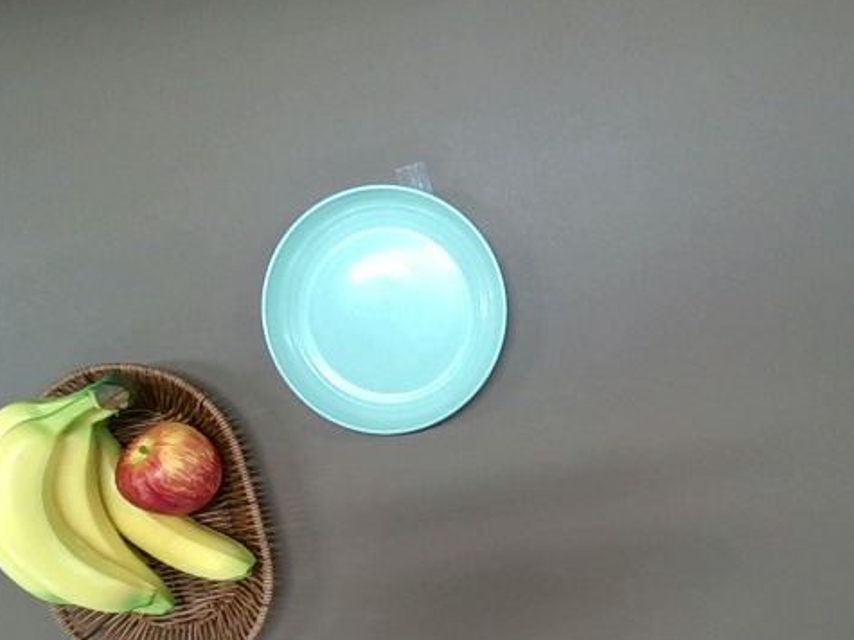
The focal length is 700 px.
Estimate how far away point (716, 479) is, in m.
0.588
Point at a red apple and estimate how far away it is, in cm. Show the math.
Pixel: (171, 468)
Edges: (135, 437), (203, 505)
Span in the image = √((203 − 135)² + (505 − 437)²) = 96 px
Real span ≈ 7.4 cm
Depth = focal length × real span / span in the image = 700 × 7.4 / 96 = 54.0 cm
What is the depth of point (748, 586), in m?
0.600
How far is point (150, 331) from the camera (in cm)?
59.4
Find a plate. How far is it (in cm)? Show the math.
Pixel: (382, 299)
Edges: (384, 186), (384, 432)
Span in the image = 432 − 186 = 246 px
Real span ≈ 19.7 cm
Depth = focal length × real span / span in the image = 700 × 19.7 / 246 = 56.1 cm
